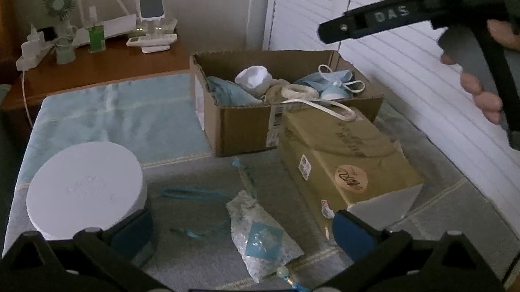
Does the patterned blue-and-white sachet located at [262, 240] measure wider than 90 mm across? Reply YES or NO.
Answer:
NO
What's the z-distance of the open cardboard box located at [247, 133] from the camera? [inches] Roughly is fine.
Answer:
12 in
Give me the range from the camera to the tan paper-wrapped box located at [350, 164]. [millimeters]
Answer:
231 mm
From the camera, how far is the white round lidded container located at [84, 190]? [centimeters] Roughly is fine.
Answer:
18 cm
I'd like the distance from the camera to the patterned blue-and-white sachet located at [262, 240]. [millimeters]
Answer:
213 mm
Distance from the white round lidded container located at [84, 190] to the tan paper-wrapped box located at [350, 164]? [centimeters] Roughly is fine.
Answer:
21 cm
